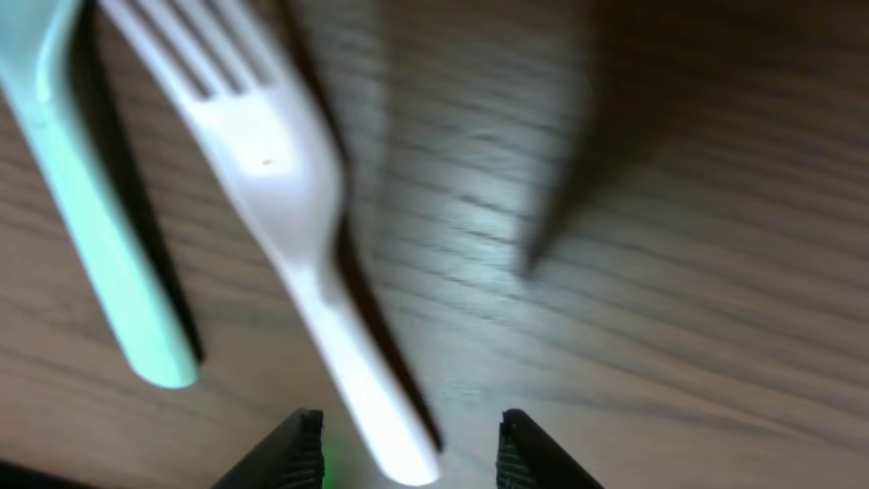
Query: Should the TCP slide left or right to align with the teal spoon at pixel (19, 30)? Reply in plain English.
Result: To line up with the teal spoon at pixel (19, 30), the gripper must shift left.
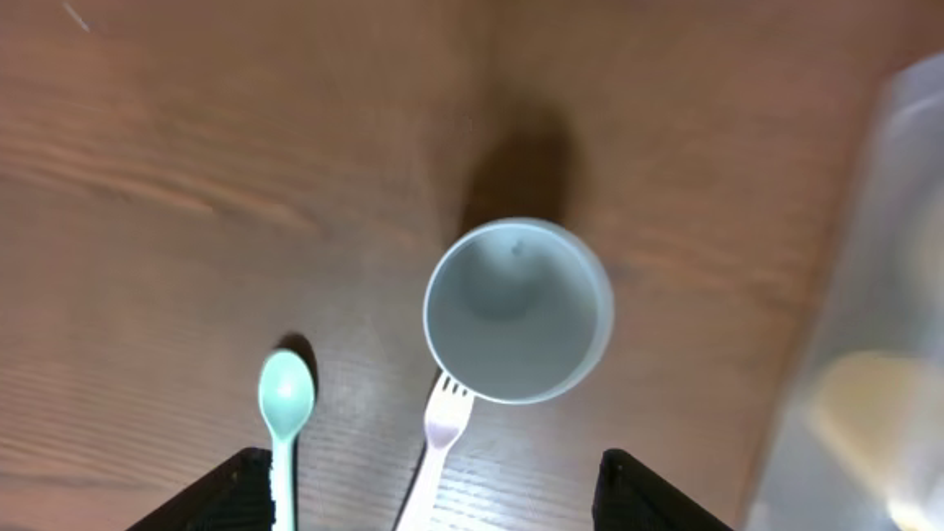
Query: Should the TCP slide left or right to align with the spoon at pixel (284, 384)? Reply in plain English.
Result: To line up with the spoon at pixel (284, 384), the gripper must shift left.
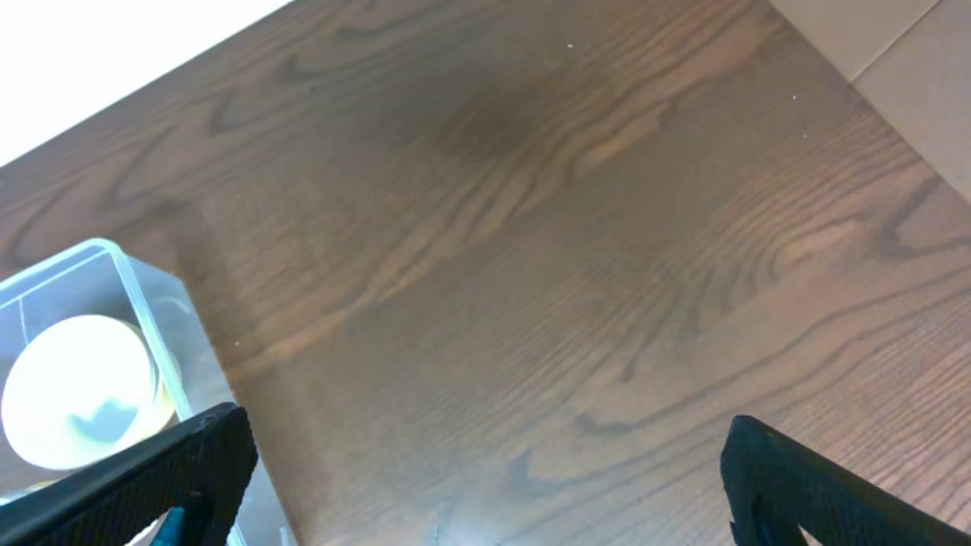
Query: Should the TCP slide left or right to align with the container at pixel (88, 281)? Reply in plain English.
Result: To line up with the container at pixel (88, 281), the gripper must shift left.
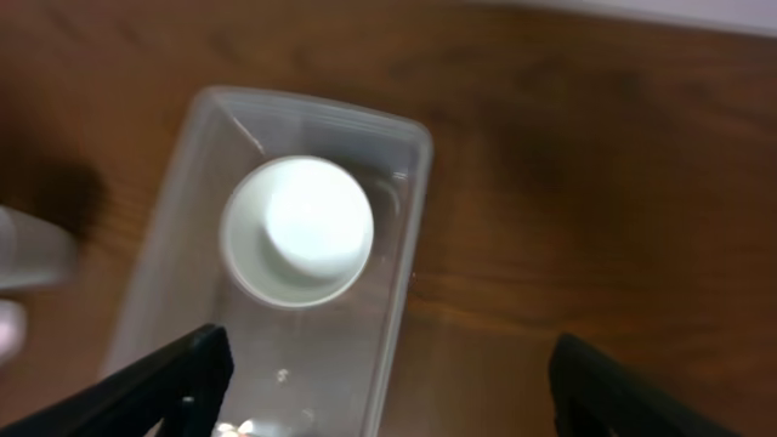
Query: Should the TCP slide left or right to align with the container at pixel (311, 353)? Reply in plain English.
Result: To line up with the container at pixel (311, 353), the gripper must shift left.
